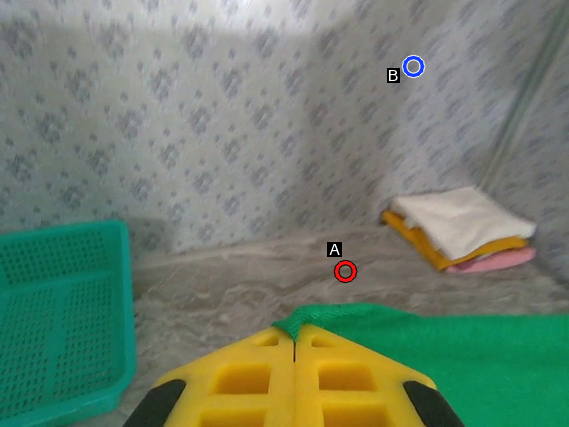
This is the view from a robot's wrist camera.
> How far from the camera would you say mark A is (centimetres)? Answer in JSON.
{"answer_cm": 76.2}
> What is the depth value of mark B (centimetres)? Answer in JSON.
{"answer_cm": 70.3}
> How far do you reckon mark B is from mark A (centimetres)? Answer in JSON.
{"answer_cm": 44.9}
